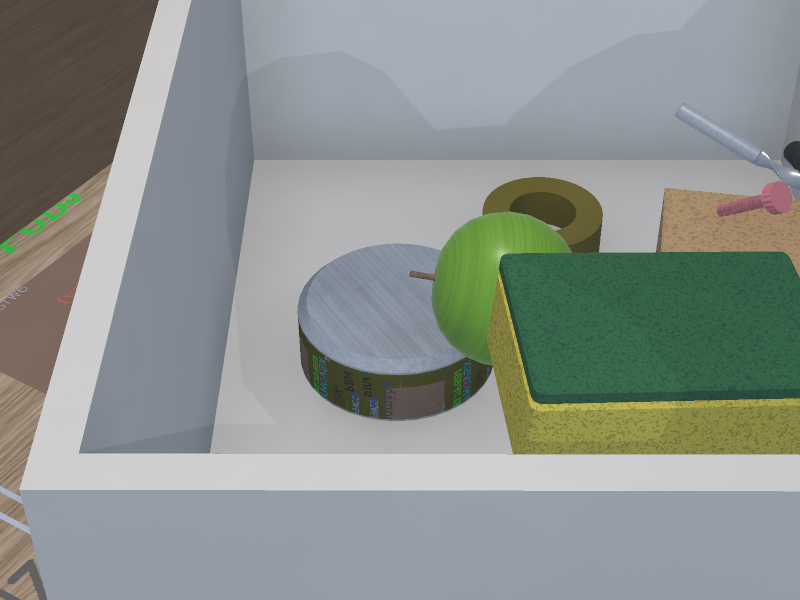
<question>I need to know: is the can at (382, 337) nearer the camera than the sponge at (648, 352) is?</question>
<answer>No</answer>
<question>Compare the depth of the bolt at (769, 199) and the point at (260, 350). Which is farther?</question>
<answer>The point at (260, 350)</answer>
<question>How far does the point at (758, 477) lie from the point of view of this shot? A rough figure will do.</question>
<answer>About 35 cm</answer>
